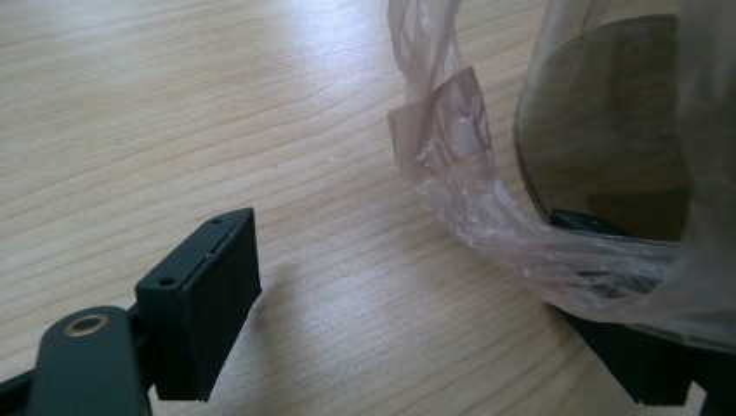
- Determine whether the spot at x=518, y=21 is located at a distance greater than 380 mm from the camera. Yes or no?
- no
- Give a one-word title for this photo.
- Gripper
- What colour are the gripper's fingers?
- The gripper's fingers are black.
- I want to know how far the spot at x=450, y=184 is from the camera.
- The spot at x=450, y=184 sits 105 mm from the camera.
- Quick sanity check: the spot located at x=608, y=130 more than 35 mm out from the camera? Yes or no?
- yes
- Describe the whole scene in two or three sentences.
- Two dark gripper fingers reach in from the lower corners over a light wood-grain surface. On the right, thin, crinkled, see-through plastic hangs over one of the fingers, next to a smooth, tinted see-through piece with a curved edge. The surface between the fingers is bare.
